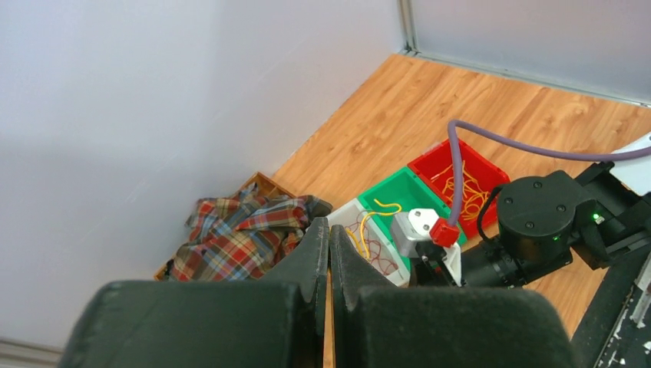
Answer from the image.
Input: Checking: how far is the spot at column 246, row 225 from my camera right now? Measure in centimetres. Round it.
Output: 61 cm
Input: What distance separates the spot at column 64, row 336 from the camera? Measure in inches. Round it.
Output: 26 in
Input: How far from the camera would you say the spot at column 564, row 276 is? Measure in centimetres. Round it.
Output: 54 cm
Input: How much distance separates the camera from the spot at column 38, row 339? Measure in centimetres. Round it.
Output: 64 cm
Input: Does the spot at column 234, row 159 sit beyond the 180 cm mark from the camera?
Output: No
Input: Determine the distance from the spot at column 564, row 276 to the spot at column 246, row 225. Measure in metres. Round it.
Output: 0.55 m
